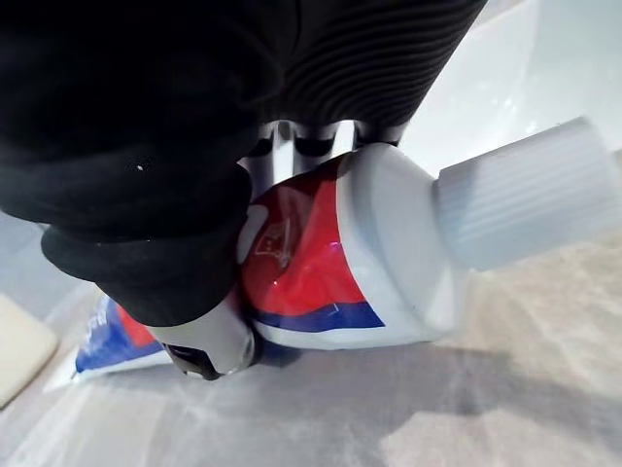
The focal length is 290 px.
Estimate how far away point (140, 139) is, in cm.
4.6
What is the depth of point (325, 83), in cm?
6.1
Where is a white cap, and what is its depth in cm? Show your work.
Position in the image: (545, 192)
Edge pixels: (512, 143), (547, 250)
Size in pixels = √((547 - 512)² + (250 - 143)²) = 113 px
Actual size ≈ 2.4 cm
Depth = focal length · actual size / size in pixels = 290 · 2.4 / 113 = 6.2 cm
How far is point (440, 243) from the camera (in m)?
0.071
